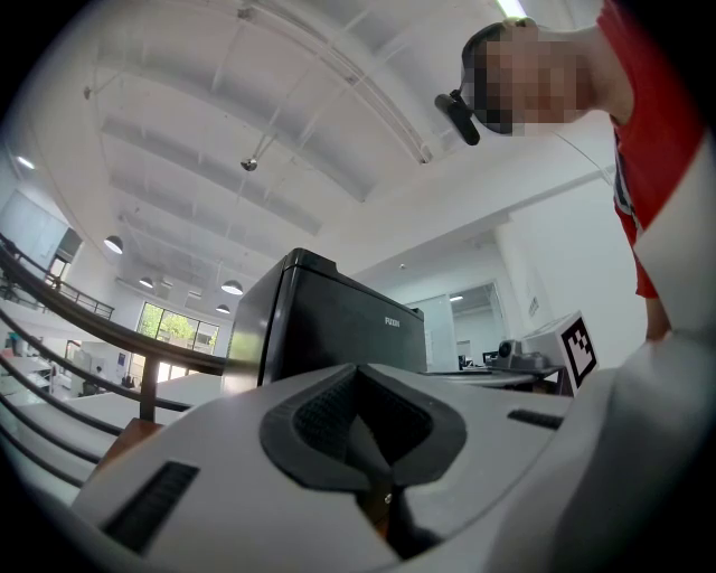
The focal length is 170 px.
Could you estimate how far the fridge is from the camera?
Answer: About 21.4 centimetres.
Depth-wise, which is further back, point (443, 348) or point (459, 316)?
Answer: Point (459, 316).
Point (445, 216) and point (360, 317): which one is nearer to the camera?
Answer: Point (360, 317).
